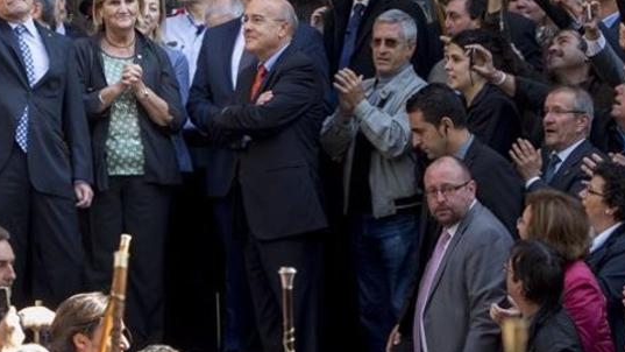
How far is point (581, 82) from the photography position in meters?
12.5

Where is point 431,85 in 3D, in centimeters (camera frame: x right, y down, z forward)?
(47, -36, 1176)

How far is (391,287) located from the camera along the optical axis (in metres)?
12.4

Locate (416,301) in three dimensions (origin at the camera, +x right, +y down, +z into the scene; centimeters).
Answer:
(40, 48, 1139)

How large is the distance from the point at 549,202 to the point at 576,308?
0.39 meters

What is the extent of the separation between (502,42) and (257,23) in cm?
102

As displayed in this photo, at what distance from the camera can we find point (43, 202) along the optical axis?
12.3 meters

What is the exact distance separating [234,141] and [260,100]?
258 millimetres

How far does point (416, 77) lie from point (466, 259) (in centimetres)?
144

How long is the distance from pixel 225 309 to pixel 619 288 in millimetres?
2488

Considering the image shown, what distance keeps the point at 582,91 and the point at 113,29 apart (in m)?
2.07

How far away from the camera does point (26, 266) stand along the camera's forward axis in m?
12.4

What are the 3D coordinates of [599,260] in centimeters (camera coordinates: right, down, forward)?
(107, 31, 1114)

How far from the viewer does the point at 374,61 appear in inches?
487

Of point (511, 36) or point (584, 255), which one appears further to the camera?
point (511, 36)

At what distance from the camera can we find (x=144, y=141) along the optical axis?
12564 millimetres

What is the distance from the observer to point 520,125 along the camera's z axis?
12340 mm

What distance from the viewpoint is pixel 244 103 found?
1232 cm

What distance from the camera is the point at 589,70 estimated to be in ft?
41.4
